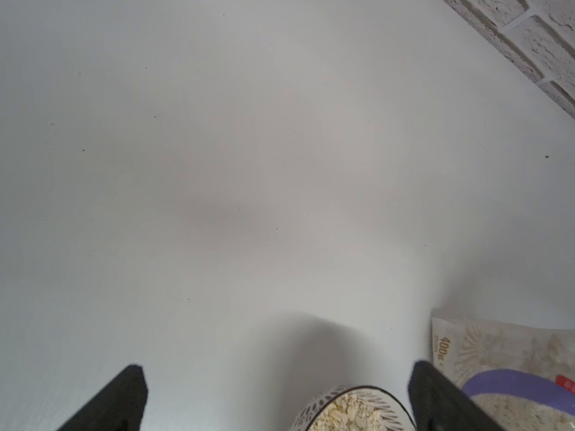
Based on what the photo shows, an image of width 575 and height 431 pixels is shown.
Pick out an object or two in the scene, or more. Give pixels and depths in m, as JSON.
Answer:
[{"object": "pouch", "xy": [550, 381], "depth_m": 0.227}]

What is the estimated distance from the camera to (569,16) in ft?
1.403

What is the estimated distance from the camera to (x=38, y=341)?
0.589 ft

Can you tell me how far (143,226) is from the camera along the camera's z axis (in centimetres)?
21.3

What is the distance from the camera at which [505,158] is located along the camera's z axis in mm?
436

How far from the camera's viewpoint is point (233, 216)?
0.799 ft

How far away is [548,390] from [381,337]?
0.398 feet

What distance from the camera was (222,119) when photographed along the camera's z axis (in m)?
0.252

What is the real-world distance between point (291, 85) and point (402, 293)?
0.747 feet

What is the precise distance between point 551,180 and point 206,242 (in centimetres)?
55.9

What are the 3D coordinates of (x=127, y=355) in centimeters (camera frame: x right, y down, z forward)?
(-10.6, 8.7, 19.8)

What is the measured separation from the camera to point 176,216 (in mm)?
224

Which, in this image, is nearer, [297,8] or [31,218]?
[31,218]

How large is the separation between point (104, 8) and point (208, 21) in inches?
3.26

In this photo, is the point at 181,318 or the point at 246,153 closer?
the point at 181,318

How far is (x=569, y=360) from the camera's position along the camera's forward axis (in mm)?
223

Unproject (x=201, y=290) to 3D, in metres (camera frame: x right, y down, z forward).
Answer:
(-0.065, 0.053, 0.224)

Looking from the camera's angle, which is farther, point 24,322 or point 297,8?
point 297,8
